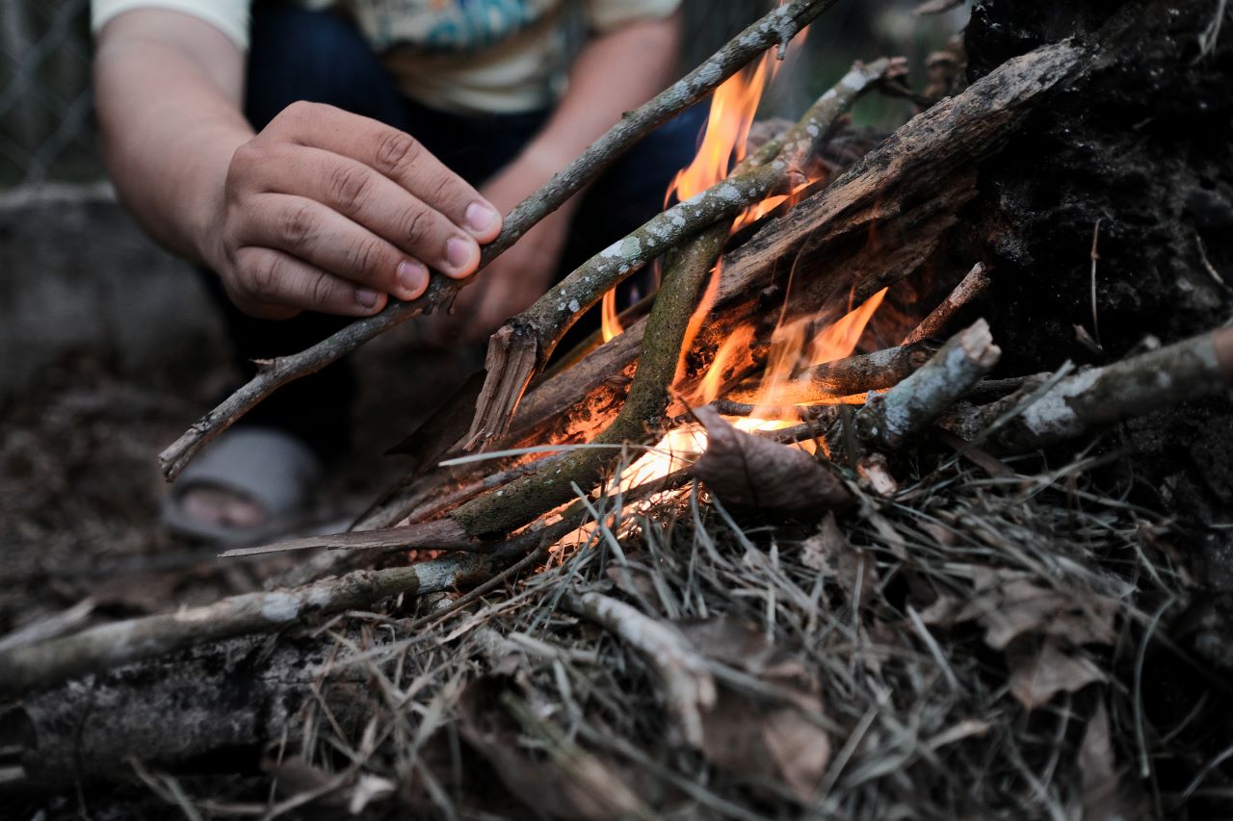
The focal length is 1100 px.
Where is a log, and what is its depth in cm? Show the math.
Pixel: (819, 248)
Endpoints: (385, 524), (1090, 56)
Apparent size = √((1090 - 385)² + (524 - 56)²) = 846 px
Real size ≈ 33.3 cm
Distance from the camera = focal length · real size / apparent size = 1100 · 33.3 / 846 = 43.3 cm
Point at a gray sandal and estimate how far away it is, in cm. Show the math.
Pixel: (251, 479)
Endpoints: (163, 513), (320, 461)
Apparent size = √((320 - 163)² + (513 - 461)²) = 165 px
Real size ≈ 11.5 cm
Distance from the camera = focal length · real size / apparent size = 1100 · 11.5 / 165 = 76.7 cm
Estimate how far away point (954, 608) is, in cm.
33.9
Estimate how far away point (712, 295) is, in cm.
43.2
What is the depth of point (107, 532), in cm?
75.9
